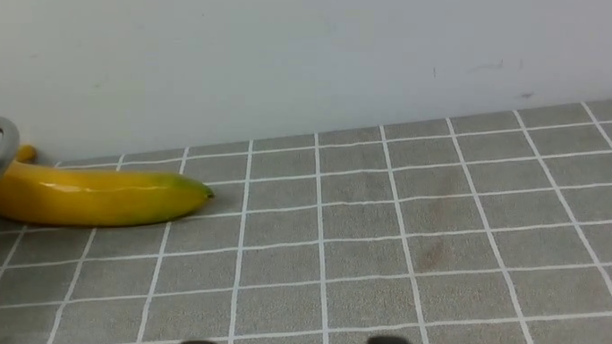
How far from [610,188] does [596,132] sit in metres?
0.068

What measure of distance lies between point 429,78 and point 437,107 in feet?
0.081

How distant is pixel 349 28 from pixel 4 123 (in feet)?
0.753

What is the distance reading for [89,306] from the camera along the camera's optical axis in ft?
1.443

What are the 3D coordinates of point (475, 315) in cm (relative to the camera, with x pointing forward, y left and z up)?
(39.6, -8.2, -7.0)

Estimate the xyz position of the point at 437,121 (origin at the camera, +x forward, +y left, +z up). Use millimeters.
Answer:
(579, -92, 35)

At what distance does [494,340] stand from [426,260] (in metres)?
0.070

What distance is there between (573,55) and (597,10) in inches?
1.31

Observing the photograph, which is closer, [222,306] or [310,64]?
[222,306]

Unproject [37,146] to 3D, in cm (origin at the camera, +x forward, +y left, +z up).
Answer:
(58.6, 19.7, 1.8)

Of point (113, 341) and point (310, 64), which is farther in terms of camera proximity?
point (310, 64)

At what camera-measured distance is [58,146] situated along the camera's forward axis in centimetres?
58.8

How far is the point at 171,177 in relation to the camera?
507mm

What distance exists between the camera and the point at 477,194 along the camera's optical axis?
1.607 ft

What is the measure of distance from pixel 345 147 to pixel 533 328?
8.56 inches

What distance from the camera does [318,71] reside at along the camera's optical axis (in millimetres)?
565

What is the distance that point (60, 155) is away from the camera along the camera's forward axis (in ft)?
1.942

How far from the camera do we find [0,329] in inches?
16.92

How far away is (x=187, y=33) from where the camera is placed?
54.5 centimetres

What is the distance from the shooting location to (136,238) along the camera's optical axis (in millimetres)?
498
